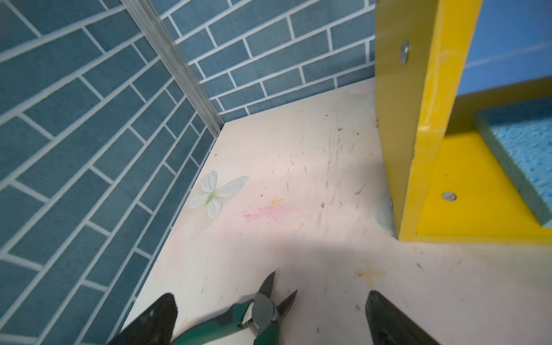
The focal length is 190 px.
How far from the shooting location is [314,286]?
186mm

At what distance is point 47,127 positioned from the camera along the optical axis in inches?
10.25

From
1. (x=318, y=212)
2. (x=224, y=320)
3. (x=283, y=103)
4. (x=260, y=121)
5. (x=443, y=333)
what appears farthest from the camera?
(x=283, y=103)

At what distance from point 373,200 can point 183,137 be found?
1.340ft

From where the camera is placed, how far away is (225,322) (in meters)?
0.182

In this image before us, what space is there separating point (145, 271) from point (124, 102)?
28.3 centimetres

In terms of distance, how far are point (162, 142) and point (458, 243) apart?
466mm

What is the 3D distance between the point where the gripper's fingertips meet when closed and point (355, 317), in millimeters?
108

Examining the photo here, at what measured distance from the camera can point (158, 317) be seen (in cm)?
7.9

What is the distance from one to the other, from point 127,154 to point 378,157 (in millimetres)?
401

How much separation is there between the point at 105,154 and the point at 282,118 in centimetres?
31.4

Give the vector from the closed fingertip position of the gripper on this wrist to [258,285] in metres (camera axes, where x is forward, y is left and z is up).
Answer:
(0.114, 0.011, -0.046)

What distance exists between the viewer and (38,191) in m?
0.251

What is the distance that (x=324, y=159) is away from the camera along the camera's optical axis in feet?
0.920

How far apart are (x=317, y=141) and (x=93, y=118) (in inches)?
13.90

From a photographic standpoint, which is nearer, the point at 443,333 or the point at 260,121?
the point at 443,333

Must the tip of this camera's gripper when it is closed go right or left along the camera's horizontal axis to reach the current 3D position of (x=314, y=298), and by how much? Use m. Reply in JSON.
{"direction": "right", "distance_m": 0.044}

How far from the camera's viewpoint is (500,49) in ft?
0.274

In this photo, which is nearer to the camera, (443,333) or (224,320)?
(443,333)

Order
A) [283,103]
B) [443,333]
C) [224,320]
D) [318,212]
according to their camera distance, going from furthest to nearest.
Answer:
[283,103] > [318,212] > [224,320] > [443,333]

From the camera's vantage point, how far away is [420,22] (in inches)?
3.26

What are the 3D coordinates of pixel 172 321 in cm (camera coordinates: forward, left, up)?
(8.8, 4.4, -5.7)

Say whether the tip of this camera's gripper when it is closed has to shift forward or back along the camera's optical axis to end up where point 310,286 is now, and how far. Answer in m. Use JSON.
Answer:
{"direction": "forward", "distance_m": 0.093}

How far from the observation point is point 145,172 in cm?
36.7

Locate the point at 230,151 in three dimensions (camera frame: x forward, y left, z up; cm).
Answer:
(40.2, 8.1, 7.2)

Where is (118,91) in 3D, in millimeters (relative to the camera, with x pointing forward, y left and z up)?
(334, 259, 157)

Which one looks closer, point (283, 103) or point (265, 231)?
point (265, 231)
